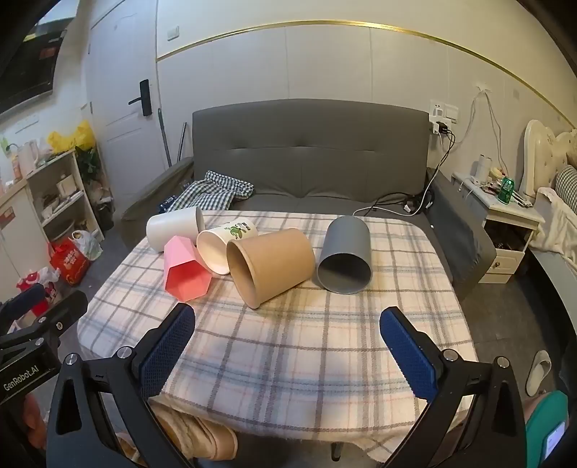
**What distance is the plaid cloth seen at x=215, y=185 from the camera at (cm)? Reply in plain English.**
The depth of the plaid cloth seen at x=215, y=185 is 99.4 cm.

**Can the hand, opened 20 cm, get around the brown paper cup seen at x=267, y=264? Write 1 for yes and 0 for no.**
1

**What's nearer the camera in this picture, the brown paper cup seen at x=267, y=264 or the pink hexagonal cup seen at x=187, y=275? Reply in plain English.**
In the depth comparison of the brown paper cup seen at x=267, y=264 and the pink hexagonal cup seen at x=187, y=275, the closer one is the brown paper cup.

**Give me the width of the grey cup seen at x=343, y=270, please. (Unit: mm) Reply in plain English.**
The breadth of the grey cup seen at x=343, y=270 is about 64 mm.

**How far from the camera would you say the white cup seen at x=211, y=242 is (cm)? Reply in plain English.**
In camera coordinates, the white cup seen at x=211, y=242 has a depth of 31.7 cm.

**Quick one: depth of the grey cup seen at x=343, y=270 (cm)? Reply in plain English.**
From where the picture was taken, the grey cup seen at x=343, y=270 is about 32.1 cm away.

